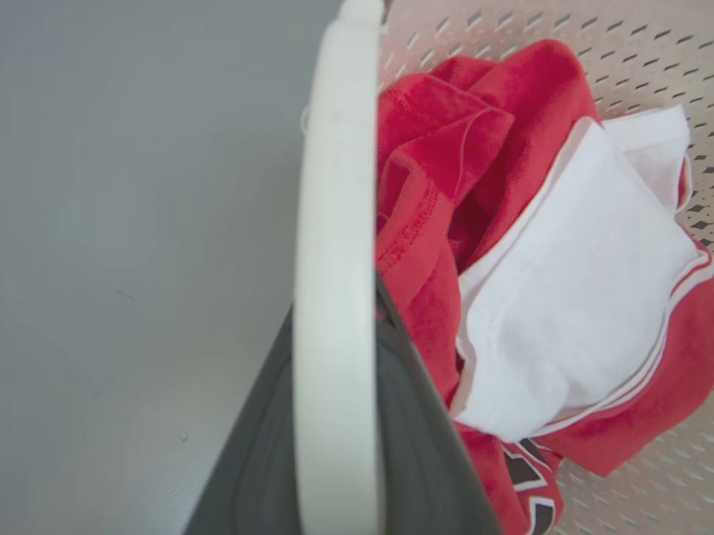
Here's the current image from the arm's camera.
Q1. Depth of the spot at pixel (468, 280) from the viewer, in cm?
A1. That's 13.8 cm.

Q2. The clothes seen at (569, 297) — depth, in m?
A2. 0.156 m, roughly.

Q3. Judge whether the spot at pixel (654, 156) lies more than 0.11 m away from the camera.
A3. Yes.

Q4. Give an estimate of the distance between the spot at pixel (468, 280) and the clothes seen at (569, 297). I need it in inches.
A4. They're about 2.0 in apart.

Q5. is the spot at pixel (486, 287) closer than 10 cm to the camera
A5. No.

